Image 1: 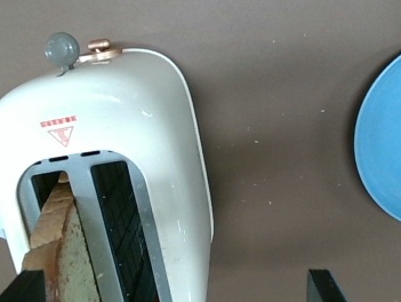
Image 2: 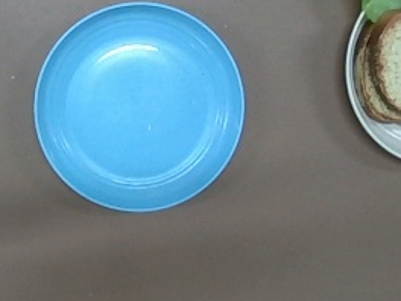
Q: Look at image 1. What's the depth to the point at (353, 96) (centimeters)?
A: roughly 43.2 cm
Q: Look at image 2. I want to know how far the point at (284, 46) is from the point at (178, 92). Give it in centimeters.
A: roughly 11.3 cm
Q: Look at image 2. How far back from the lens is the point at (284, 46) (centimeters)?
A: roughly 59.5 cm
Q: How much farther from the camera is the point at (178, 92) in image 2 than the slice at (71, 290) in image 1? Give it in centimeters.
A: 30.3 cm
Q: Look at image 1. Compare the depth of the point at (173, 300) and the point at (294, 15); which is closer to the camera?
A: the point at (173, 300)
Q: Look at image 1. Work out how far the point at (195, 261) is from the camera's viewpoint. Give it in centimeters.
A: roughly 32.0 cm
